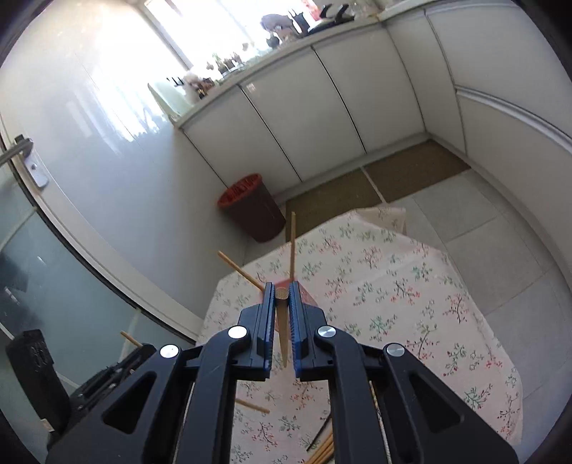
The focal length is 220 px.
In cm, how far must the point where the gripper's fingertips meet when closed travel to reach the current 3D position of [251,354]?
5.9

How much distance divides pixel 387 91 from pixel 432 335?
1090 millimetres

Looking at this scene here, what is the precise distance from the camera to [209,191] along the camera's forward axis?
108.7cm

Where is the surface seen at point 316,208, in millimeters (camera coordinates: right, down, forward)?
(176, -141, 1120)

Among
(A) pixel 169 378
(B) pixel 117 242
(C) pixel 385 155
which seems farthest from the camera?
(C) pixel 385 155

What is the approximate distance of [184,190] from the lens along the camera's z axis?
35.97 inches

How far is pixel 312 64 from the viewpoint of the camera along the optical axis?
0.788 metres

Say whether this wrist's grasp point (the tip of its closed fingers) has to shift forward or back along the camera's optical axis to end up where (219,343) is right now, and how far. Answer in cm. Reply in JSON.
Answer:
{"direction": "back", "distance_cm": 5.7}

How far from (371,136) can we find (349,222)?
765mm

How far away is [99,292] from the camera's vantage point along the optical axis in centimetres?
36.2

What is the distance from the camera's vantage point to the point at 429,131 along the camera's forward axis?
91.3 centimetres

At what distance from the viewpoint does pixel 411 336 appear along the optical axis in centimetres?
28.0

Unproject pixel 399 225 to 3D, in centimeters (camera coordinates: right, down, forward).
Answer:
(31.6, -2.9, 53.5)

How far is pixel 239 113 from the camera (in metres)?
0.965

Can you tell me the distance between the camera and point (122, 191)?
0.601 m

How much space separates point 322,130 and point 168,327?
1.063 m

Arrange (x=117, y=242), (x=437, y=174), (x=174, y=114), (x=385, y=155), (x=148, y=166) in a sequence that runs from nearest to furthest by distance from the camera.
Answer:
(x=117, y=242), (x=148, y=166), (x=437, y=174), (x=174, y=114), (x=385, y=155)

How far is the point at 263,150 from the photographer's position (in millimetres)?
1104

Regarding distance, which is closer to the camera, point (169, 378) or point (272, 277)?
point (169, 378)

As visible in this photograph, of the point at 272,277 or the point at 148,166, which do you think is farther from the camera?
the point at 148,166

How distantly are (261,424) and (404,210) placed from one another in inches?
24.09

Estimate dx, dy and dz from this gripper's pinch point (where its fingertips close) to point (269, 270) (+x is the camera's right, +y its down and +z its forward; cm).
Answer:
(-3.4, 5.3, 44.0)

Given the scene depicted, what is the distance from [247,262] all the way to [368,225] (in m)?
0.769

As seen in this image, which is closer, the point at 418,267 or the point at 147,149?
the point at 418,267

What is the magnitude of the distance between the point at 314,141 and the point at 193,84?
3.430 feet

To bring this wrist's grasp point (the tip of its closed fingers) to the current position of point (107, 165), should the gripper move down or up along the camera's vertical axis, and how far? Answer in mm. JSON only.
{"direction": "up", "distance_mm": 283}

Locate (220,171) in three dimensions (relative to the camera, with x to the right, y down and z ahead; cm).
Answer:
(-35.0, -36.6, 119.0)
